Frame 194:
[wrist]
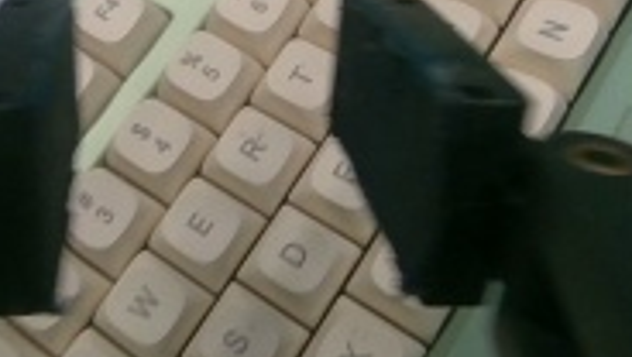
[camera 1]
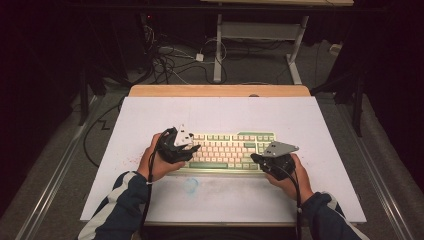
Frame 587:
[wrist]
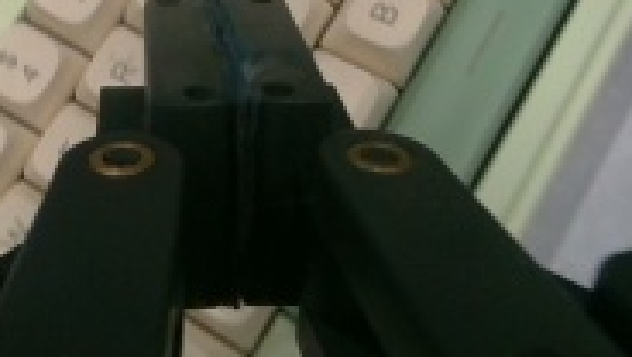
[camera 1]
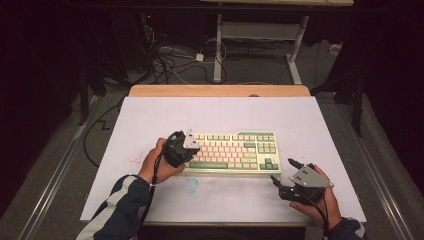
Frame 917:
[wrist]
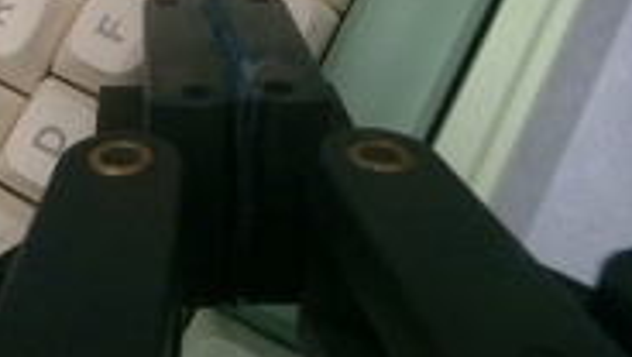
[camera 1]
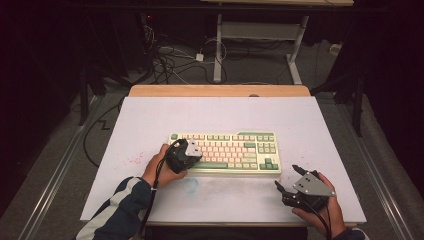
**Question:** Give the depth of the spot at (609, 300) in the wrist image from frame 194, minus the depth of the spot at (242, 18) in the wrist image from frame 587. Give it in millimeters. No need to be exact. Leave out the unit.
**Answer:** -43

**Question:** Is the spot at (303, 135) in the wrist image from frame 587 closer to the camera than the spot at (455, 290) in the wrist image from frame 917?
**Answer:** no

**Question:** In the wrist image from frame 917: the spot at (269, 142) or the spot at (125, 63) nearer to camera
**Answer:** spot at (269, 142)

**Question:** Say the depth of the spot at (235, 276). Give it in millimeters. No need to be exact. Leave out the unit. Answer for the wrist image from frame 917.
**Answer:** 98

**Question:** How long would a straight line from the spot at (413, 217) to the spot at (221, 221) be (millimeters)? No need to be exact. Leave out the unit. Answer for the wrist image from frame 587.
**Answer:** 28

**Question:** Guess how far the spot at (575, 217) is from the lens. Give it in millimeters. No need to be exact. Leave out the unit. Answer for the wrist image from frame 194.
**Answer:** 80

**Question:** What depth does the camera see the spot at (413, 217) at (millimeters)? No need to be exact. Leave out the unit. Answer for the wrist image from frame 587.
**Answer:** 77

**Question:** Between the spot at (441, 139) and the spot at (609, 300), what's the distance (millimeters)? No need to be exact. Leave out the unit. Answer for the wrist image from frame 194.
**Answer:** 26

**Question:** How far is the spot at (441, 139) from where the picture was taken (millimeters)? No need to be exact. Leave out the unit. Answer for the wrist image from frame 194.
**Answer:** 89

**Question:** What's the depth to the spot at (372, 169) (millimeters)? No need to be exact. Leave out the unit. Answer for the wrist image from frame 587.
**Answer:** 84

